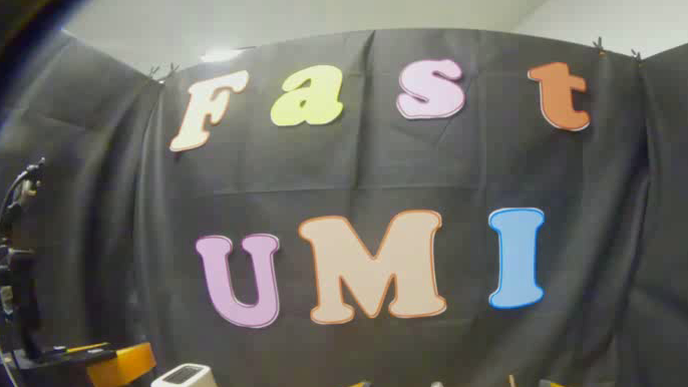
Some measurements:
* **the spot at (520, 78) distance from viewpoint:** 0.876 metres
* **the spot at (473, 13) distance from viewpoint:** 1.496 metres
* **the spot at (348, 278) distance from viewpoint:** 0.810 metres
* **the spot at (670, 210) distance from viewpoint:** 0.562 metres
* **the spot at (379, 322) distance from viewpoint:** 0.784 metres
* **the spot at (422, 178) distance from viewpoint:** 0.842 metres
